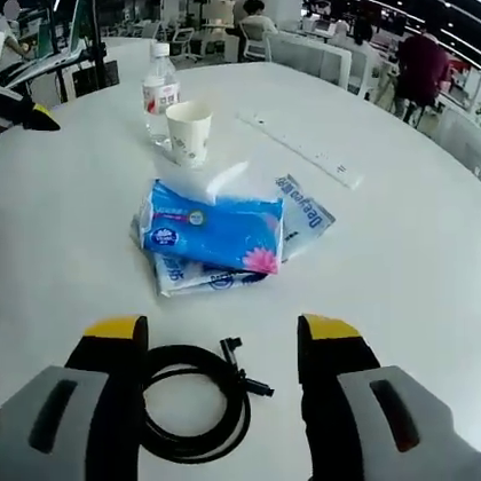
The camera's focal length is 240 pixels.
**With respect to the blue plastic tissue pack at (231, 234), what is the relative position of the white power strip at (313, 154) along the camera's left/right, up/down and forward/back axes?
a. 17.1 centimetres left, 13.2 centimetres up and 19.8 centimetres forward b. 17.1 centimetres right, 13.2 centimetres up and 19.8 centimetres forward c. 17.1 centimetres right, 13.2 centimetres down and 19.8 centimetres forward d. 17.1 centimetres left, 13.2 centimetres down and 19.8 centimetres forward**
b

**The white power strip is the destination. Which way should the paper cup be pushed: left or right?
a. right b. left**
a

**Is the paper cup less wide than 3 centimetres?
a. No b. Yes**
a

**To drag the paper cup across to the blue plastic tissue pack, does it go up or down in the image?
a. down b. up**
a

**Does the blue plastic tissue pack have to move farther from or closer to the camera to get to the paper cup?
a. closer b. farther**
b

